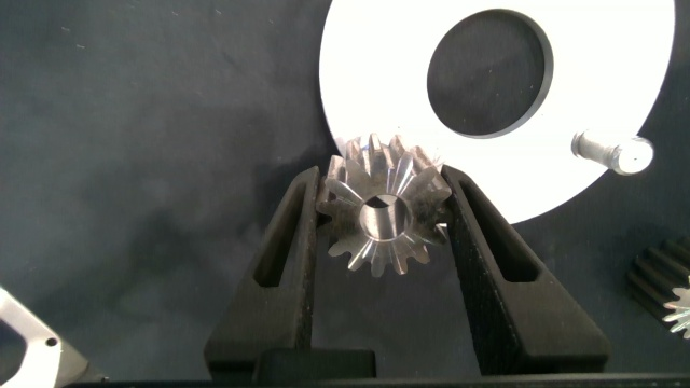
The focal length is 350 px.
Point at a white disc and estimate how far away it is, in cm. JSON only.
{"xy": [588, 81], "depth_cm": 13.8}
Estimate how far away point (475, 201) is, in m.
0.099
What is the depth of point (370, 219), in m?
0.111
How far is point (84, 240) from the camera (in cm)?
18.5
